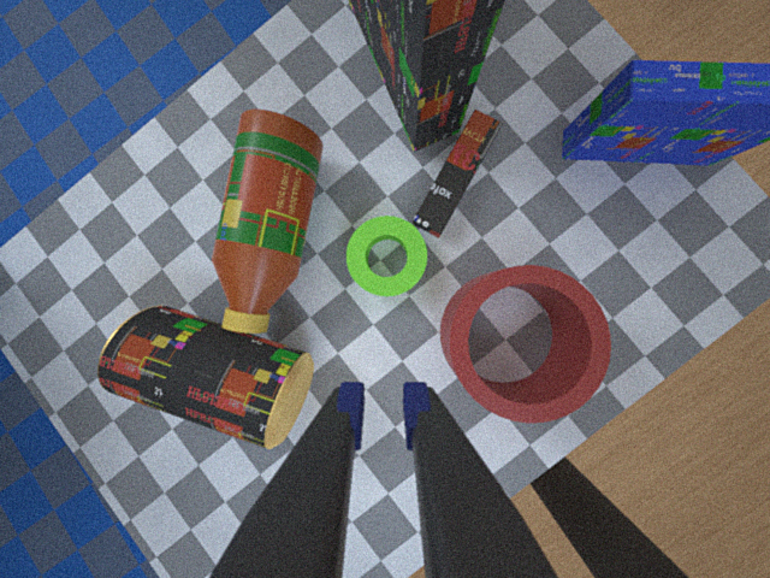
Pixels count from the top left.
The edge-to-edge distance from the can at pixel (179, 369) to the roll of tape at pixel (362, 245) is 6.1 centimeters.
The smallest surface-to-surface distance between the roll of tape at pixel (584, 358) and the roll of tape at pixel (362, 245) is 2.9 centimeters.
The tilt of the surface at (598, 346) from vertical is 89 degrees.
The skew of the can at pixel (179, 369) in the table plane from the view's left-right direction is 17 degrees.
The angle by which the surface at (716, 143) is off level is 90 degrees.
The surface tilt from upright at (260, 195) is 76 degrees.
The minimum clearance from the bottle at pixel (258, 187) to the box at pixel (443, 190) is 7.7 centimeters.
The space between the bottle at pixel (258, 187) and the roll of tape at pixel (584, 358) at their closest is 11.4 centimeters.
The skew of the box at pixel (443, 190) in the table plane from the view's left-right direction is 61 degrees.
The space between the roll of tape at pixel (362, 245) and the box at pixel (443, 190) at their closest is 0.4 centimeters.
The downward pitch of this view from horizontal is 86 degrees.
